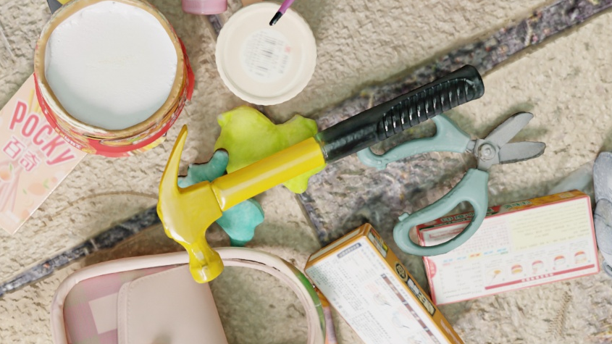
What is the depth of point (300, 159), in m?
0.554
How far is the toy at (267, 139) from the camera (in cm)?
60.6
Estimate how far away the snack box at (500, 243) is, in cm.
62.0
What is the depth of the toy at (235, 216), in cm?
60.8
